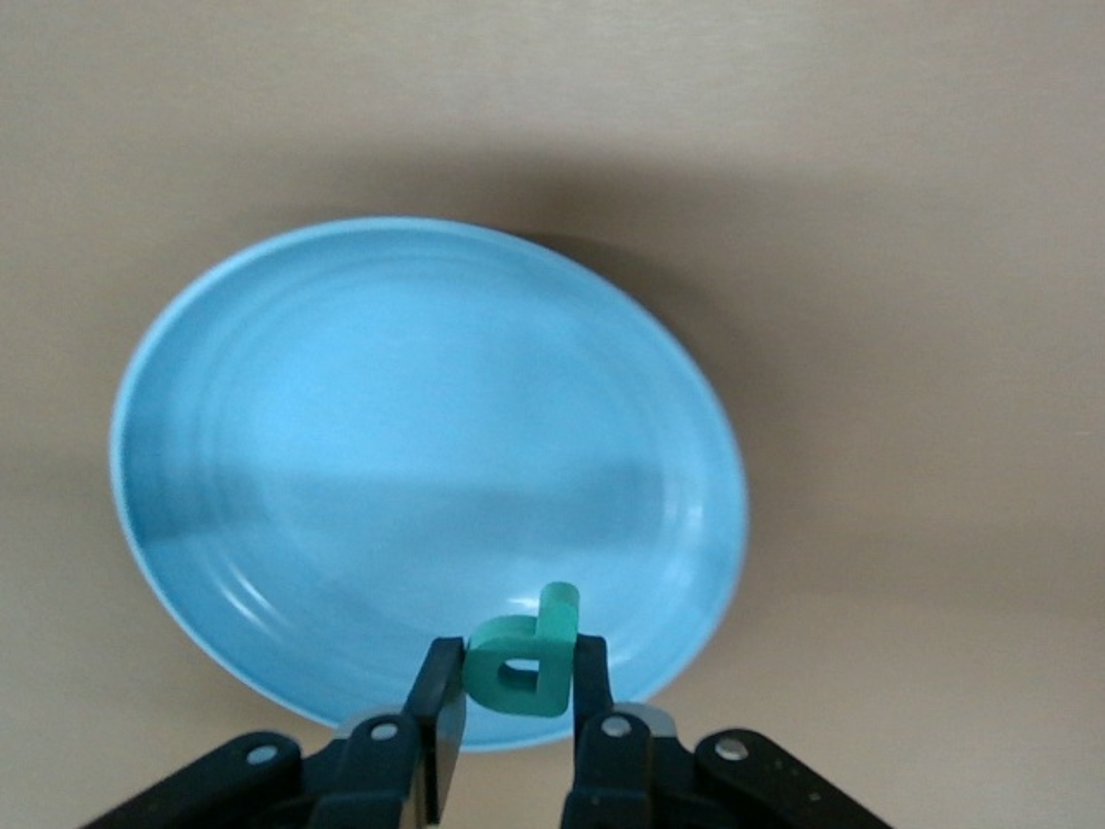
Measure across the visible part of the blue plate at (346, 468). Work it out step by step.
Real size ≈ 18.8 cm
Edges: (114, 492), (732, 440)
Size in the image = sqrt((732 - 114)^2 + (492 - 440)^2) = 620 px
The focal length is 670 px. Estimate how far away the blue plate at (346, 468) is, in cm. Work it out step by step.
Distance from the camera = focal length * real size / size in the image = 670 * 18.8 / 620 = 20.3 cm
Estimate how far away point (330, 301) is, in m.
0.20
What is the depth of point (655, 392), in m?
0.20
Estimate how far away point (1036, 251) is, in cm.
19.1
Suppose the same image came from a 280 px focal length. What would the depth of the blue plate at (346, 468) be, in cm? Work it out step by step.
Distance from the camera = focal length * real size / size in the image = 280 * 18.8 / 620 = 8.5 cm
